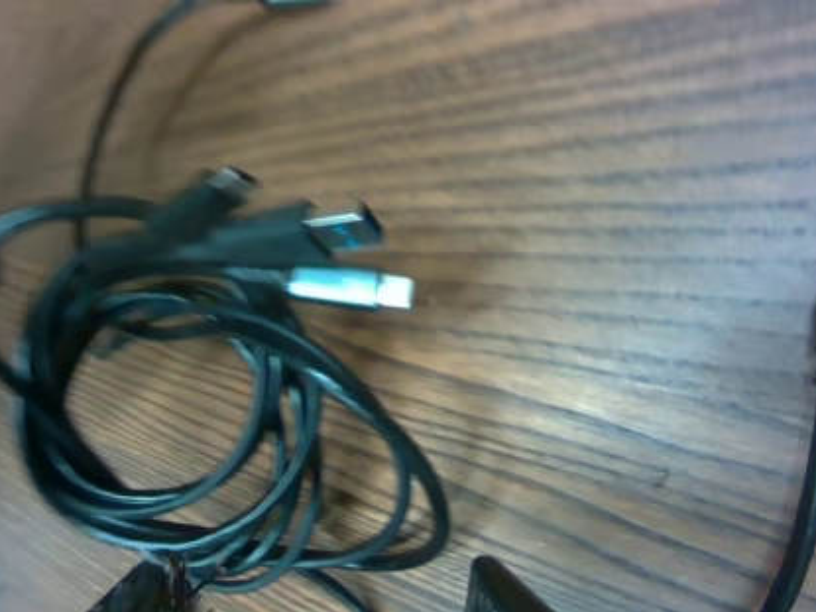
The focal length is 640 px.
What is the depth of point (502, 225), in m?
0.18
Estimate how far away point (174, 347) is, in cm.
26.0
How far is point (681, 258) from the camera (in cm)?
15.7
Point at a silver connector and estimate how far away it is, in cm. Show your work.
Position in the image: (335, 286)
Opposite edges: (288, 280), (411, 294)
Apparent span = √((411 - 288)² + (294 - 280)²) = 124 px
True span ≈ 2.8 cm
Distance from the camera = focal length × true span / apparent span = 640 × 2.8 / 124 = 14.5 cm
